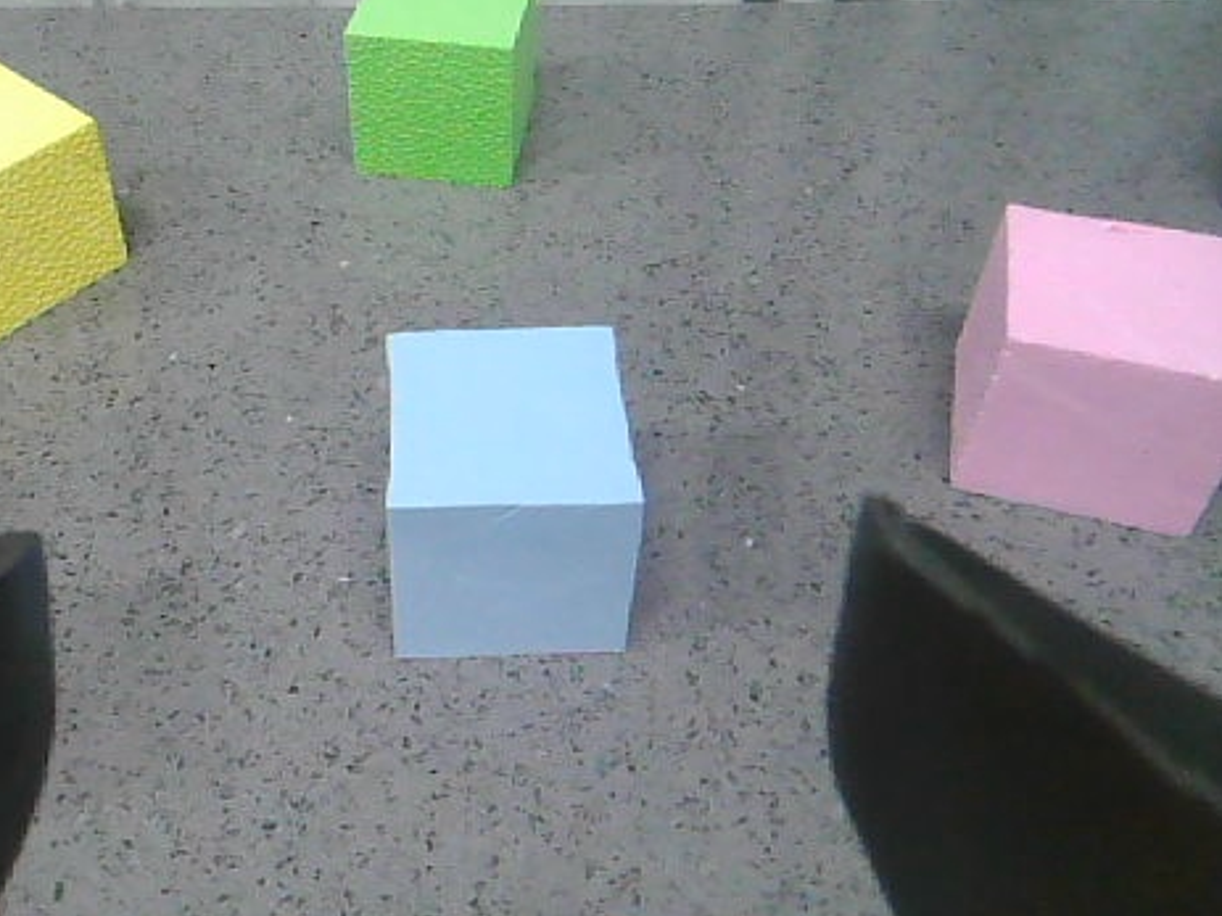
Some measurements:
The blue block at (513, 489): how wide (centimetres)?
6 cm
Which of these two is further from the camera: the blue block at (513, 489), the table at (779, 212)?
the table
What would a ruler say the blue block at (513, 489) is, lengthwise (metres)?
0.08 m
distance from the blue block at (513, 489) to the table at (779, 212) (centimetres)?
22 cm
